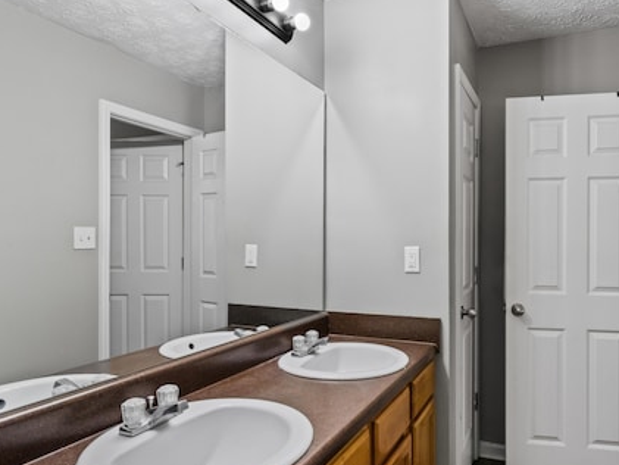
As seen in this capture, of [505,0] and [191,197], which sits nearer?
[191,197]

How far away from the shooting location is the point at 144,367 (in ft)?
4.35

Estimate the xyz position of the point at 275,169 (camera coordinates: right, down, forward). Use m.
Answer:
(-0.13, -0.26, 2.06)

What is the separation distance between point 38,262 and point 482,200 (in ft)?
7.57

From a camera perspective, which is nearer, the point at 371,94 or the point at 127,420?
the point at 127,420

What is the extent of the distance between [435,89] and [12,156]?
1.56 m

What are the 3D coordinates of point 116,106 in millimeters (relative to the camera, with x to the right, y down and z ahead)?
(-491, -323, 1331)

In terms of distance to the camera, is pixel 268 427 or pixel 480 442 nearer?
pixel 268 427

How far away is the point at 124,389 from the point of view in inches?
48.4

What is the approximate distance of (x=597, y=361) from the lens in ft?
7.26

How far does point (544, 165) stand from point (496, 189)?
40 centimetres

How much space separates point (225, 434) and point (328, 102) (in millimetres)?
1566

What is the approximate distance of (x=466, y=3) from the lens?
2278mm

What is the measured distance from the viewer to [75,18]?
4.09 feet

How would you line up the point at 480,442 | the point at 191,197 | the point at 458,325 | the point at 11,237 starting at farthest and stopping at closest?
the point at 480,442 → the point at 458,325 → the point at 191,197 → the point at 11,237

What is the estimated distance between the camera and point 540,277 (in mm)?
2338

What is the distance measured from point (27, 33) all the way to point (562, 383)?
8.30 ft

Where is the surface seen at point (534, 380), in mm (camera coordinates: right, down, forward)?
(1181, 776, 2331)

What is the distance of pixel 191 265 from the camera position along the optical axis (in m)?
1.57

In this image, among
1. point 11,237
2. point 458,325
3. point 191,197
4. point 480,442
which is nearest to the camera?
point 11,237

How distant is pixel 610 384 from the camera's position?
2186mm

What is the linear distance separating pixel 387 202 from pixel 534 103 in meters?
1.00

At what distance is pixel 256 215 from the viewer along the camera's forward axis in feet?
6.39
